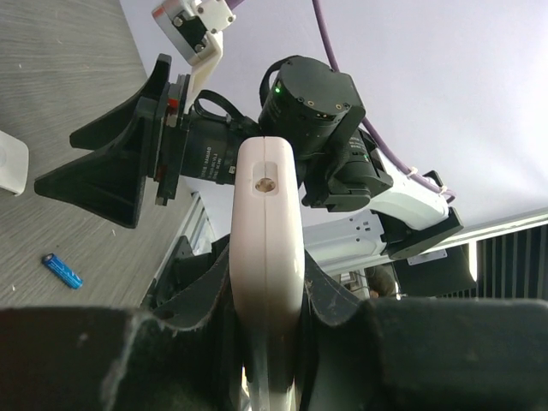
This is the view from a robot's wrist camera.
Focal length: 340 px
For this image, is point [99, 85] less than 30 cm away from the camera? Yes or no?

No

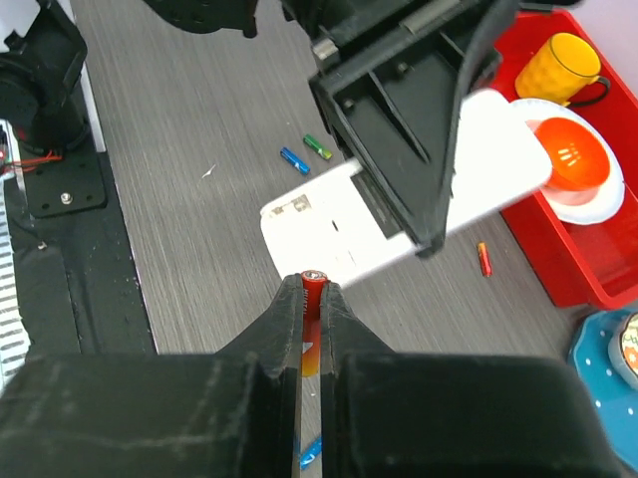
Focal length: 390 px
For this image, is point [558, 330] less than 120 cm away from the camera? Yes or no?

Yes

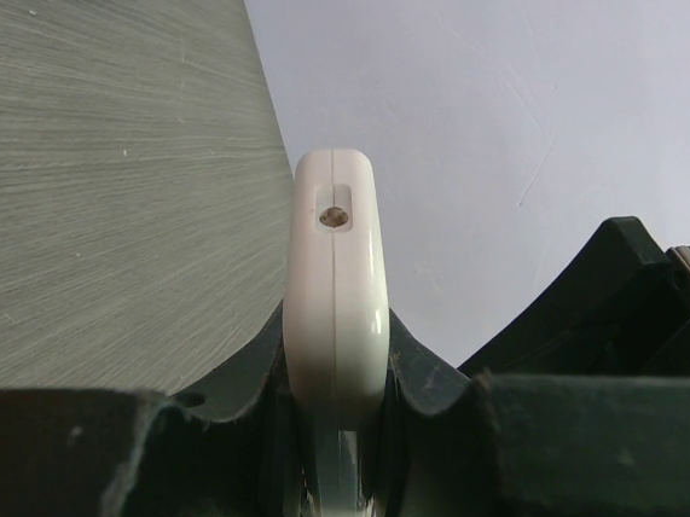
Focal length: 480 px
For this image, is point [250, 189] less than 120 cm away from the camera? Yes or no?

Yes

